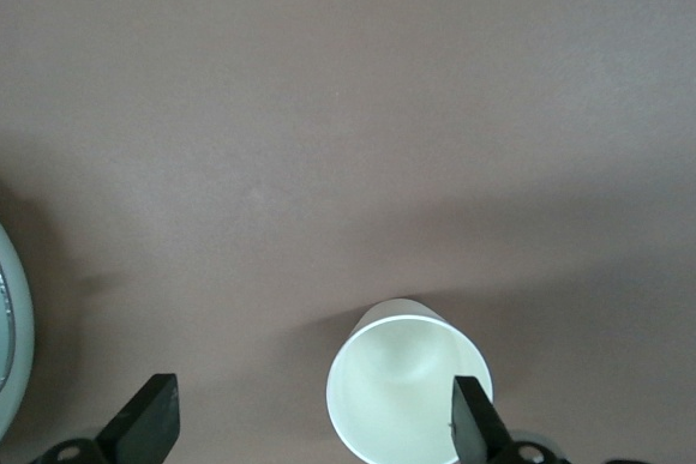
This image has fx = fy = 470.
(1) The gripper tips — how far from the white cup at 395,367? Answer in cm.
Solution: roughly 14.1 cm
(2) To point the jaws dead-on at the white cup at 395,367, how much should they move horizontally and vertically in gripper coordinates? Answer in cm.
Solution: 4.2 cm to the right, then 3.9 cm down
